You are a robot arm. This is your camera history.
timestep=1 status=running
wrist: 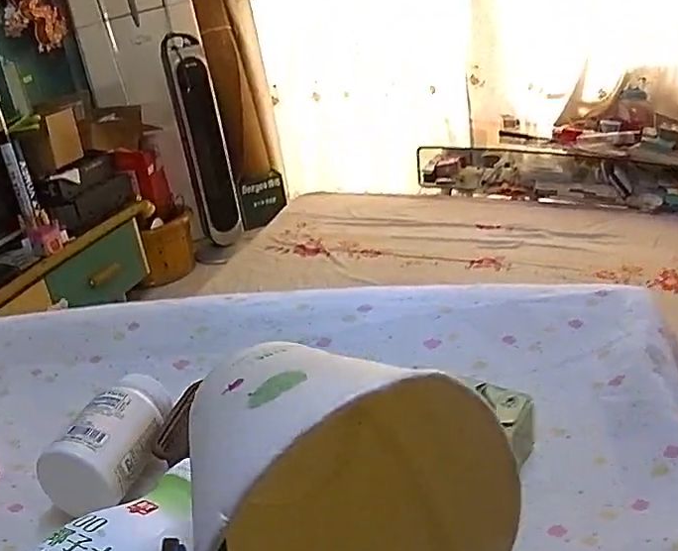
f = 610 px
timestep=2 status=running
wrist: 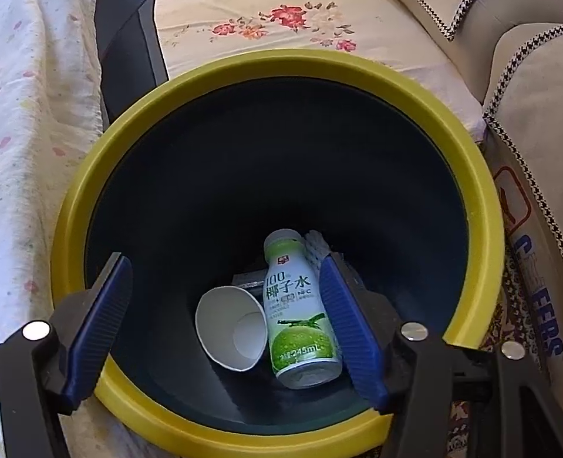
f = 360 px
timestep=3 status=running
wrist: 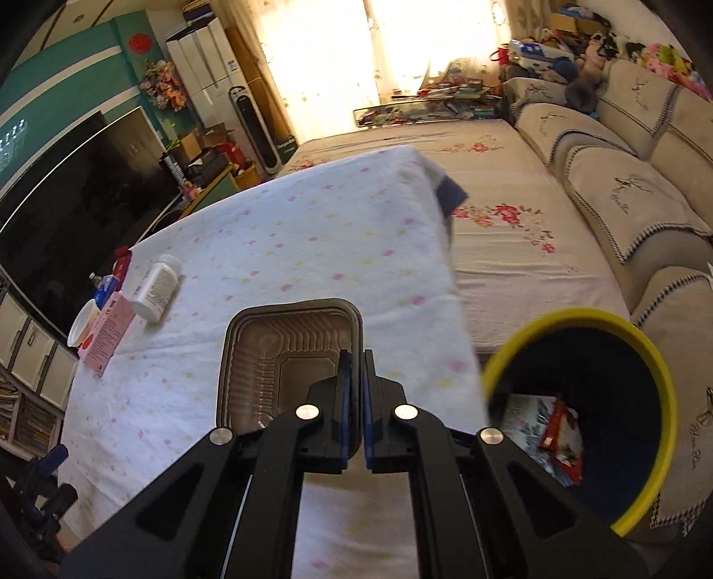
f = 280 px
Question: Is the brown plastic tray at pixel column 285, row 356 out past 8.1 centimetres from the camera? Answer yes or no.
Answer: yes

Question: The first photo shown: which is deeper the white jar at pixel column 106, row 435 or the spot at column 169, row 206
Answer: the spot at column 169, row 206

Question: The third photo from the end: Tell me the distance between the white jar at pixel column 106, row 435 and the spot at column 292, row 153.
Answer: about 277 centimetres

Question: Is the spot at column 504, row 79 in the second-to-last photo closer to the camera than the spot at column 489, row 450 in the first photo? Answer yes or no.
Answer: no

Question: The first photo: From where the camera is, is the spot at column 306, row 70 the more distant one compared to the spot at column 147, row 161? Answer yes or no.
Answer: yes

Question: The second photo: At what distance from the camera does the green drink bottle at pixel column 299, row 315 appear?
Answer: about 28 centimetres

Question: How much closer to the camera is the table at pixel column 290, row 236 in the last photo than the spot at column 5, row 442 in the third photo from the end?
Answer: 5 centimetres

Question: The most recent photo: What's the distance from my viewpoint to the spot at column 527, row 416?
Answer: about 26 centimetres

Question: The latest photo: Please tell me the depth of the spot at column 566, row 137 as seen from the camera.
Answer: about 84 centimetres

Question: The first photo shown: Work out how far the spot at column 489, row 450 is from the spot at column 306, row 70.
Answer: about 285 centimetres

